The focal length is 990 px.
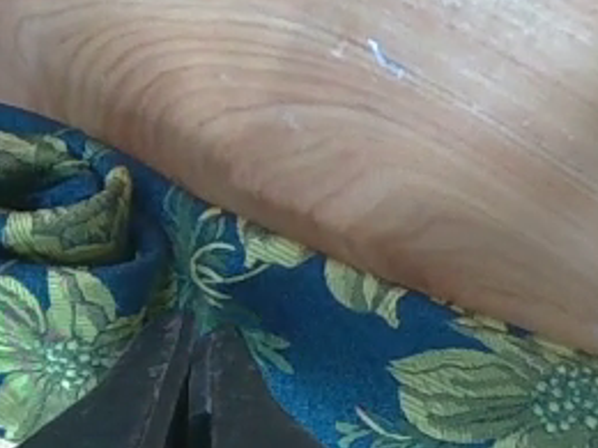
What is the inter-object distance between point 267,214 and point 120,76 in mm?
34

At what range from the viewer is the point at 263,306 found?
15.3cm

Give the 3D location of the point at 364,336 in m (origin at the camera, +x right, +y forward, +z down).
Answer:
(0.009, 0.147, 0.017)

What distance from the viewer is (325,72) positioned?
147 mm

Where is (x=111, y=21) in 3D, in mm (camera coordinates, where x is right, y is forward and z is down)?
(-31, 160, -33)

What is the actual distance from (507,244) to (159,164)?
60 millimetres

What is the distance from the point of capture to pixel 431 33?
137mm

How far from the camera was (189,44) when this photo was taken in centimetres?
15.5

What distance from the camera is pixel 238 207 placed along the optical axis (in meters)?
0.163

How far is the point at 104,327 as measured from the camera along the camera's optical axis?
14.5 cm

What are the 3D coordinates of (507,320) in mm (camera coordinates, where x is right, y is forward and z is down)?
(30, 148, 14)

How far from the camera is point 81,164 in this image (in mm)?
151

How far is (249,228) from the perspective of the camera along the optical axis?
0.160 metres

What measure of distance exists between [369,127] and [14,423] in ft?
0.238

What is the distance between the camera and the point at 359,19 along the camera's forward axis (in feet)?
0.462
